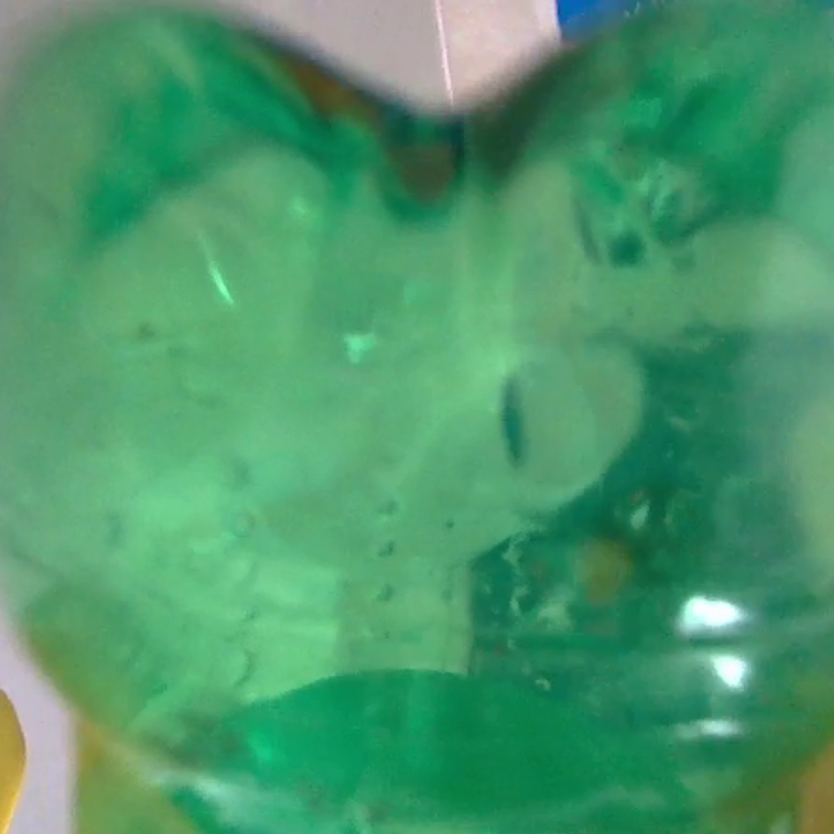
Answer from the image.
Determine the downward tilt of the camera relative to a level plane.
19°
